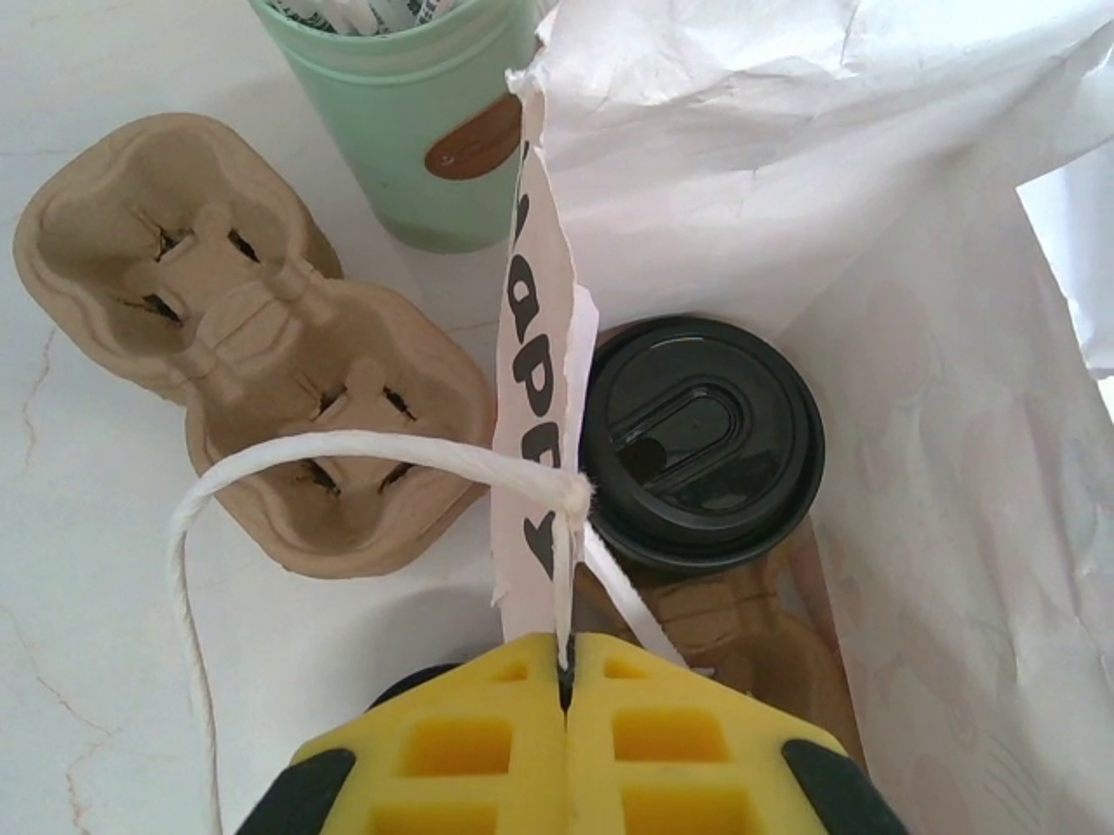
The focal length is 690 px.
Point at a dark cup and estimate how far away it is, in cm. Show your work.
Pixel: (702, 442)
Edges: (703, 319), (703, 573)
Size in pixels = 573 - 319 = 254 px
Physical size ≈ 8.4 cm
Depth = focal length · physical size / size in pixels = 690 · 8.4 / 254 = 22.8 cm
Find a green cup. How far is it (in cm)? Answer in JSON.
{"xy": [415, 105], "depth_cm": 25.8}
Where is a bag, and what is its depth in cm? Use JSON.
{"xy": [798, 173], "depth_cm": 16.8}
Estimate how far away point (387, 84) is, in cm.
24.5
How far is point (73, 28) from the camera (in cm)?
42.1
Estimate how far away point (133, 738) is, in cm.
32.5
